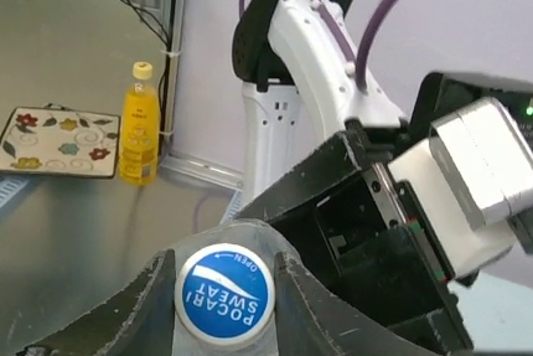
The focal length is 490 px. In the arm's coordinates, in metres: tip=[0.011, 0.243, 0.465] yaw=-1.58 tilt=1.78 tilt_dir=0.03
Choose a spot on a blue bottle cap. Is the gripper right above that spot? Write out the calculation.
Blue bottle cap: at (226, 282)
Spot straight below the gripper: below the picture
Offset right in the picture ≈ 0.000 m
Offset up in the picture ≈ -0.013 m, ignoring height (the point only appears above the landing spot because of the viewpoint)
Picture right, in the arm's axes = (cos(yaw), sin(yaw)) = (cos(-1.58), sin(-1.58)) = (-0.009, -1.000)
Picture up, in the arm's axes = (-sin(yaw), cos(yaw)) = (1.000, -0.009)
Move = offset right × picture right + offset up × picture up = 0.000 × (-0.009, -1.000) + (-0.013) × (1.000, -0.009) = (-0.013, 0.000) m
Goal = tip + move = (0.011, 0.243) + (-0.013, 0.000) = (-0.002, 0.243) m
Distance to move = √((-0.013)² + 0.000²) = 0.013 m
Lined up (within 0.02 m)? 0.013 < 0.02, so yes
